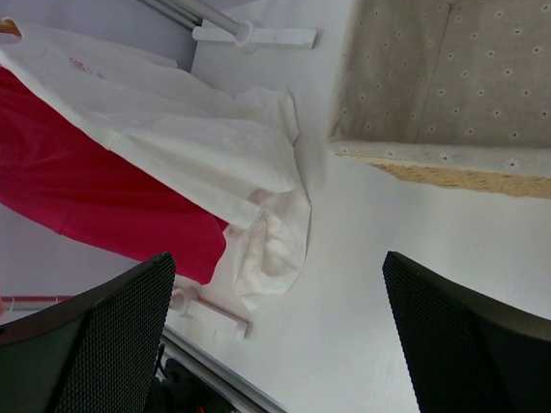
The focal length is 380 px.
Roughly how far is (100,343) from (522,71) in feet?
1.642

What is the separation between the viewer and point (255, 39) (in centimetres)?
72.7

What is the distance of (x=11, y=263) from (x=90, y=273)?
0.156m

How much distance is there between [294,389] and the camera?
0.570 meters

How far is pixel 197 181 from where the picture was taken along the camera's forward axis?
17.38 inches

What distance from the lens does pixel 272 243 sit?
0.633 metres

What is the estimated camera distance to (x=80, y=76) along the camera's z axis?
42.8cm

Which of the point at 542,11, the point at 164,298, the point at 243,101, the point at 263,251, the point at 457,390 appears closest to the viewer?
the point at 457,390

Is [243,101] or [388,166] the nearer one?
[388,166]

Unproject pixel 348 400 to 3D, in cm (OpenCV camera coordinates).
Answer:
(10.0, 26.5, 51.0)

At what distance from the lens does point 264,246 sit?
0.639 meters

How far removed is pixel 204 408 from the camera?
677 millimetres

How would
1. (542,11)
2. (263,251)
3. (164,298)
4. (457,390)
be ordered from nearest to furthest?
(457,390) < (164,298) < (542,11) < (263,251)

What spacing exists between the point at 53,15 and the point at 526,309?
0.888 meters

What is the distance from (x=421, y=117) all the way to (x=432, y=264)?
0.189 m

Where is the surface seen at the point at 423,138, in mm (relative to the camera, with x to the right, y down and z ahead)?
(192, -87, 485)

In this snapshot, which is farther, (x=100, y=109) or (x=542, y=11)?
(x=542, y=11)

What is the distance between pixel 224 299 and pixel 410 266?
616mm

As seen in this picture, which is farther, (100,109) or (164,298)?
(100,109)

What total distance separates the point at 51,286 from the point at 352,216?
647 mm

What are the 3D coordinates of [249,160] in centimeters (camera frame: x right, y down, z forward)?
(-3.1, -5.7, 46.8)

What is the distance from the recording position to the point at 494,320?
0.254 ft

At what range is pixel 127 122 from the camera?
39.0 cm
